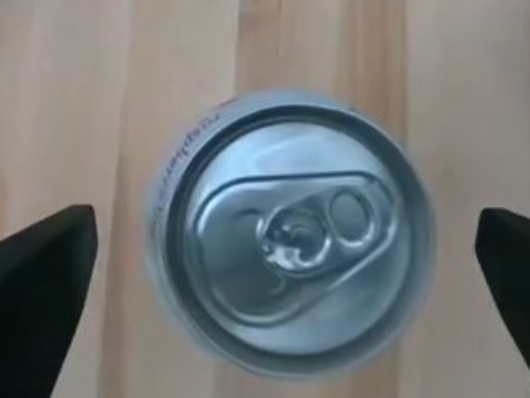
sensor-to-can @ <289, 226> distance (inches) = 4
